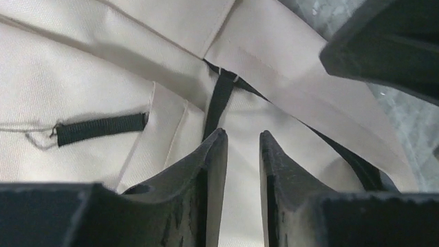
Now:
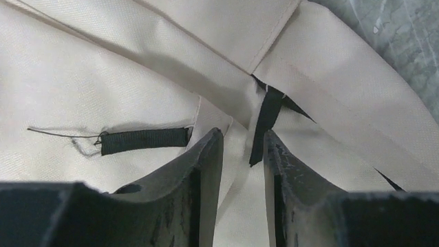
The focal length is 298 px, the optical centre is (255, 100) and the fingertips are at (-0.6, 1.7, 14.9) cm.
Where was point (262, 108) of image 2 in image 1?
[215, 89]
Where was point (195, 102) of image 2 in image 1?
[149, 89]
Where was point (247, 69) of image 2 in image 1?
[198, 54]
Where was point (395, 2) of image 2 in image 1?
out of view
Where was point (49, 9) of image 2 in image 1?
out of view
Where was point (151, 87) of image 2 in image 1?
[104, 76]
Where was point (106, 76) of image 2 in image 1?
[56, 68]
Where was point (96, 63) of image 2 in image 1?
[45, 56]
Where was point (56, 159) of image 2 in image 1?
[8, 155]
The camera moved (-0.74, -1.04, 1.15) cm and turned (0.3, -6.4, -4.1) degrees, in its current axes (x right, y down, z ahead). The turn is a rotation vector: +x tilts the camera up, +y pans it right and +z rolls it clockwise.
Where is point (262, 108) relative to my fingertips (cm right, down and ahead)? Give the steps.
In image 1: (215, 89)
Lens distortion: small
With the camera's turn undone = (215, 89) rotated by (-0.3, 6.4, 4.1) degrees = (249, 89)
Shift in y = 89 - 108 = -19 px
Pixels from centre = 89 - 100 = -11 px
Depth = (focal length * move down - pixels from centre * move ahead) / shift = (298 * (-1.04) - (-11) * 1.15) / (-19) = (-309.92 - (-12.65)) / (-19) = -297.27 / (-19) = 15.6 cm
Right of the camera = (x - centre x) * depth / focal length = (262 - 255) * 15.6 / 298 = 0.4 cm
Down from the camera = (y - centre y) * depth / focal length = (108 - 100) * 15.6 / 298 = 0.4 cm
From the fingertips = (right, down, depth) - fingertips = (0.4, 0.4, 15.6) - (-0.6, 1.7, 14.9) = (1.0, -1.3, 0.7) cm
Is that point where the fingertips would close? maybe
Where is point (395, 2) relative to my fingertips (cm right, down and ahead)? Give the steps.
In image 1: out of view, so can't triangulate
Depth by eye ≈ 16.3 cm
Right of the camera = (x - centre x) * depth / focal length = (395 - 255) * 16.3 / 298 = 7.7 cm
Down from the camera = (y - centre y) * depth / focal length = (2 - 100) * 16.3 / 298 = -5.4 cm
From the fingertips = (right, down, depth) - fingertips = (7.7, -5.4, 16.3) - (-0.6, 1.7, 14.9) = (8.3, -7.1, 1.4) cm
Is that point where the fingertips would close? no
